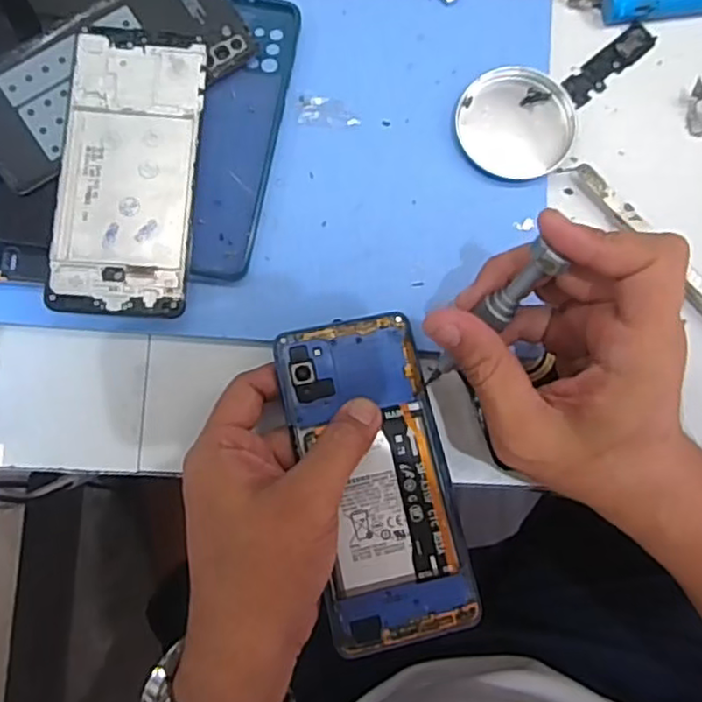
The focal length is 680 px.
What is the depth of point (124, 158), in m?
0.35
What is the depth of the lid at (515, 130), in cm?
37.3
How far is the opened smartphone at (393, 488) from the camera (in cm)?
33.4
